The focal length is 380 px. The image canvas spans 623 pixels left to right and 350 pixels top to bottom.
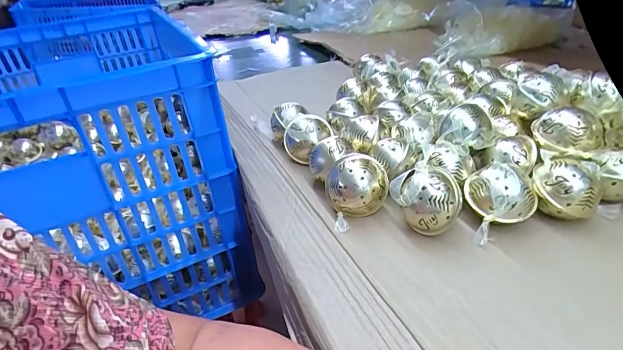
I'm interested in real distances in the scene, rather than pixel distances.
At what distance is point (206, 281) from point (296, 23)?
98.6 cm

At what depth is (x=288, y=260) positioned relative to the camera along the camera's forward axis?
34.8cm

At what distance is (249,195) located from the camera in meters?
0.465

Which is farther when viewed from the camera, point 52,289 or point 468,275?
point 468,275

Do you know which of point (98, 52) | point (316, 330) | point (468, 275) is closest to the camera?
point (316, 330)

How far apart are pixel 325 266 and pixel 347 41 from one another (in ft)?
2.814

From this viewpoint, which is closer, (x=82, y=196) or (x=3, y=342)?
(x=3, y=342)

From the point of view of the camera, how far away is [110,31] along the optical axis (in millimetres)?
877

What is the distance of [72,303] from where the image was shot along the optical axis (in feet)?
0.644

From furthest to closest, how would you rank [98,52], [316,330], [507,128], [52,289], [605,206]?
[98,52] → [507,128] → [605,206] → [316,330] → [52,289]

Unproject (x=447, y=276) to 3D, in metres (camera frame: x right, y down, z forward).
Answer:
(0.114, 0.085, 0.321)

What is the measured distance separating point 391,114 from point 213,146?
9.62 inches

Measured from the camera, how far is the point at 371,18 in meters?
1.016

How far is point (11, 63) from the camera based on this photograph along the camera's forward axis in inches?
32.42

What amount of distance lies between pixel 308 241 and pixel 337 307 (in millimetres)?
74

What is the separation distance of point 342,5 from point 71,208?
931 millimetres

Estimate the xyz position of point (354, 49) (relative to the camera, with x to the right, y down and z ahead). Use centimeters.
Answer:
(11.9, -34.8, 105.9)

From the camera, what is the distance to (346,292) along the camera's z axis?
12.02 inches

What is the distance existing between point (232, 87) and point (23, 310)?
80.1 centimetres

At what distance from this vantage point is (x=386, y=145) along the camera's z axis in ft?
1.328

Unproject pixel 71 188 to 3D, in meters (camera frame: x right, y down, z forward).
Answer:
(-0.283, 0.016, 0.453)

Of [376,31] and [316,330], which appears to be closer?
[316,330]

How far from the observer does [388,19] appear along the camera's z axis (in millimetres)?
1049
